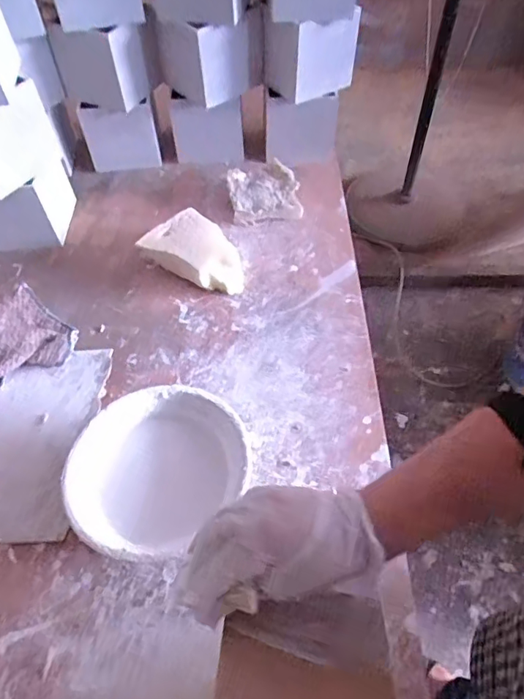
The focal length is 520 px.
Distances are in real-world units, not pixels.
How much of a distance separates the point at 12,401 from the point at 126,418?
0.503 feet

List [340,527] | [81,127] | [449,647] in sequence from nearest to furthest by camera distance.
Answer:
[340,527], [81,127], [449,647]

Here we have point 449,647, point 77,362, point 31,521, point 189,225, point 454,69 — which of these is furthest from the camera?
point 454,69

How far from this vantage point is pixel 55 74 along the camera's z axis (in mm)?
806

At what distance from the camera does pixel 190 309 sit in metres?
0.685

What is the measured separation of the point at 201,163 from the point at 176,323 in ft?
1.238

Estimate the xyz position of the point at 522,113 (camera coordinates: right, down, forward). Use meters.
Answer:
(0.813, -0.733, 1.612)

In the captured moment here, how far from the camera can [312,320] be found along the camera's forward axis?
66.6 centimetres

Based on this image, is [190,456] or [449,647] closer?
[190,456]

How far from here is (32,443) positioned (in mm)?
560

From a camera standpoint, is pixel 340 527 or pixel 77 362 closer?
pixel 340 527

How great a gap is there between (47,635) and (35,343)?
324mm

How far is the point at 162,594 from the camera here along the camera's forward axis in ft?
1.543

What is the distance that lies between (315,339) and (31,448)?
34.8cm

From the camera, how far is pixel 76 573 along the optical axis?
0.489 meters

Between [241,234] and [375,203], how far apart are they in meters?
1.049

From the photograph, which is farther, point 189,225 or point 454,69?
point 454,69

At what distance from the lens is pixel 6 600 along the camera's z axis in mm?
473

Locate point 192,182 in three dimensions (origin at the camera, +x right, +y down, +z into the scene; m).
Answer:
(-0.115, -0.275, 0.853)

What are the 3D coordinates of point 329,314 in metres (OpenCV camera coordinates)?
(0.087, -0.045, 0.667)

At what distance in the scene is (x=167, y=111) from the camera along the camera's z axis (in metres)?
0.843

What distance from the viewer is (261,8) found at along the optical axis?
727 millimetres

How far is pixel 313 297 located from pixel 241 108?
1.187 feet
